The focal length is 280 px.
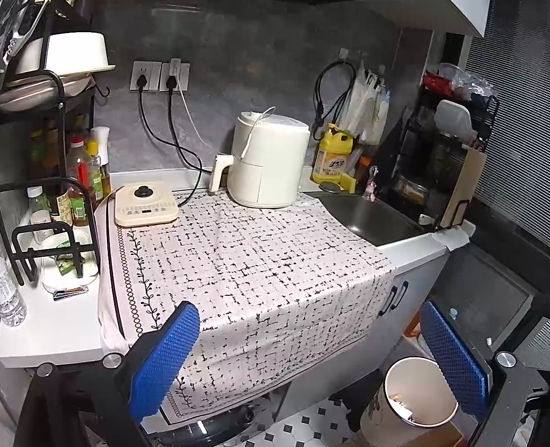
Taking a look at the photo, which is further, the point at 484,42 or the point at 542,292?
the point at 484,42

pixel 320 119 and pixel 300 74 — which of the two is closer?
pixel 300 74

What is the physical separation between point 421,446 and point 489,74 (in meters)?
1.59

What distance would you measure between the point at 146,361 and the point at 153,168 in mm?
851

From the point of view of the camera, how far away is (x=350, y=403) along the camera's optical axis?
1.16 metres

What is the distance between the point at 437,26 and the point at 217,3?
2.647 ft

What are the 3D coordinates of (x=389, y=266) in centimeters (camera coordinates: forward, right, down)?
(66.6, 29.1, 11.0)

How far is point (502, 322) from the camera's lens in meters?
0.81

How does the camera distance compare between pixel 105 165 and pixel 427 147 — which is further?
pixel 427 147

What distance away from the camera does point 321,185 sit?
41.99 inches

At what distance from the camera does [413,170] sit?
3.489 feet

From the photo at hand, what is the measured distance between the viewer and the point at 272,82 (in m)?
0.85

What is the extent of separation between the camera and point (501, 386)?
0.05m

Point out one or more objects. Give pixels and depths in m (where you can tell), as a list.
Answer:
- trash bin (417, 401): 0.682 m
- flat cream cooker panel (146, 207): 0.667 m
- bottle rack (60, 180)
- patterned cloth (254, 261): 0.601 m
- cream air fryer (268, 161): 0.739 m

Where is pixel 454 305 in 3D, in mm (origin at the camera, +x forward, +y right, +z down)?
(1021, 792, 370)

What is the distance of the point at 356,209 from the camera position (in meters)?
1.04

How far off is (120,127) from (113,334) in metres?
0.60

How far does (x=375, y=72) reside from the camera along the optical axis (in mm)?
1009
